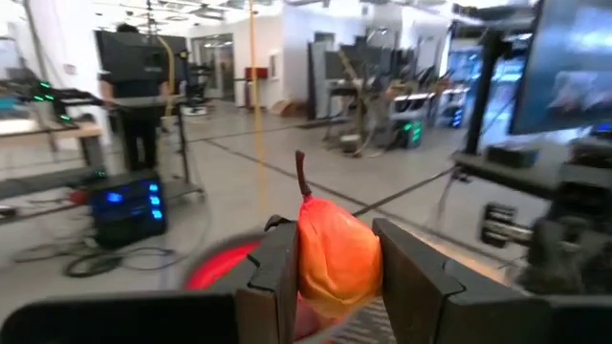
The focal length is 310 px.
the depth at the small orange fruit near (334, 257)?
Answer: Around 0.09 m.
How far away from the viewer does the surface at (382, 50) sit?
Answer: Around 5.20 m.
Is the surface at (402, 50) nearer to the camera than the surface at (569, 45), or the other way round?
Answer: The surface at (569, 45).
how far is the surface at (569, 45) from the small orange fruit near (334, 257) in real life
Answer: Around 1.09 m.
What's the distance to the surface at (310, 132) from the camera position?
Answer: Around 6.25 m.
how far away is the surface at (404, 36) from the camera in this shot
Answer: Around 5.68 m.
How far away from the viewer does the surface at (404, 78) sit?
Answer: Around 5.52 m.
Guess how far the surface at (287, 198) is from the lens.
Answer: Around 3.32 m.
